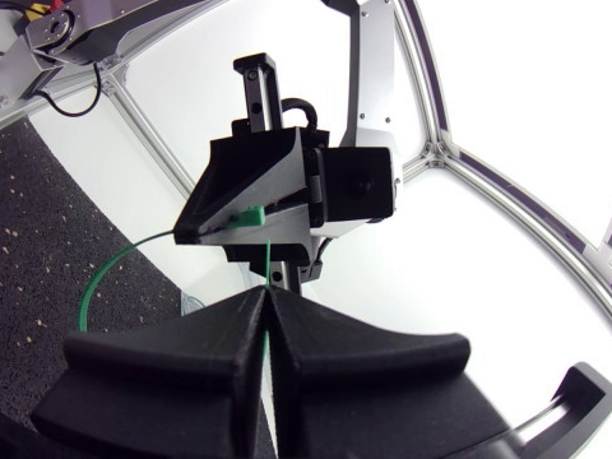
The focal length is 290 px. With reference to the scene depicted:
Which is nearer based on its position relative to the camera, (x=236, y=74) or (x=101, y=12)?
(x=101, y=12)

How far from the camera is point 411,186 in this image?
929 mm

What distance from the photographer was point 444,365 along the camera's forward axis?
1.62 inches

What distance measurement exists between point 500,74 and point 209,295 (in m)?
0.84

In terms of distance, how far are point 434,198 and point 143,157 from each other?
32.43 inches

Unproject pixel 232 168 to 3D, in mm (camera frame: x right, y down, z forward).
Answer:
(-36, -30, 137)

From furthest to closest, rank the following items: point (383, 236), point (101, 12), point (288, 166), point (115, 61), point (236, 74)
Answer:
point (383, 236)
point (236, 74)
point (115, 61)
point (101, 12)
point (288, 166)

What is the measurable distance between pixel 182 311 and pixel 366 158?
0.36 metres

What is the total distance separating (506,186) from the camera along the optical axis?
2.248ft

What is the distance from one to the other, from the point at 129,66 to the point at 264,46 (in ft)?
1.09

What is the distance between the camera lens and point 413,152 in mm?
922

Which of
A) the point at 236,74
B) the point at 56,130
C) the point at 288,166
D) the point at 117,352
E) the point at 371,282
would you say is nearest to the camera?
the point at 117,352

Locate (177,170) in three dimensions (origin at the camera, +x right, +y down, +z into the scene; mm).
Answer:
(-322, -150, 673)

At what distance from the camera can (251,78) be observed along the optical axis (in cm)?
14.6

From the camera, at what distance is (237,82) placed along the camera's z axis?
0.63 metres

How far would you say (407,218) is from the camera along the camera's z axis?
0.84m

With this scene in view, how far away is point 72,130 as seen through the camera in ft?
1.06

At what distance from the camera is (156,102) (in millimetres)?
584

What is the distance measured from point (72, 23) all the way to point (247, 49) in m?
0.50

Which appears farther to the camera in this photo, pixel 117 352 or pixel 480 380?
pixel 480 380

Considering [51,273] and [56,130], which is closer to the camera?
[51,273]

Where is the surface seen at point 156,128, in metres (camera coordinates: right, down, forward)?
(-0.368, -0.252, 0.620)

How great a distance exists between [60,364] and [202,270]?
1.438ft
